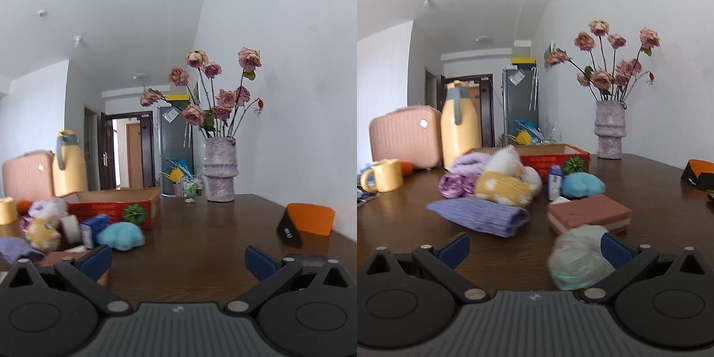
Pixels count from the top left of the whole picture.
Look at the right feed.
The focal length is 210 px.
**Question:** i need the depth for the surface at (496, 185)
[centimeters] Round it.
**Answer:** Roughly 33 cm

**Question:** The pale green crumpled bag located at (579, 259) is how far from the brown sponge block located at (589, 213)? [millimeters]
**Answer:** Roughly 110 mm

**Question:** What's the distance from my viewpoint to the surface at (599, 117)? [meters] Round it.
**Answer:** Roughly 0.79 m

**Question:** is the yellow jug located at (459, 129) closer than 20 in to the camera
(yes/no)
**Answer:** No

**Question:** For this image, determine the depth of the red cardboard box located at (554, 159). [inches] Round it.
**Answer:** Roughly 19 in

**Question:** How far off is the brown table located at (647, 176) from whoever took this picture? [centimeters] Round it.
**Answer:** Roughly 55 cm

